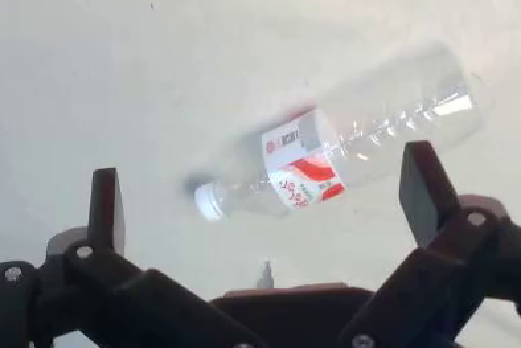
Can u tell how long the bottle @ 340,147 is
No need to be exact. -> My estimate is 23 cm.
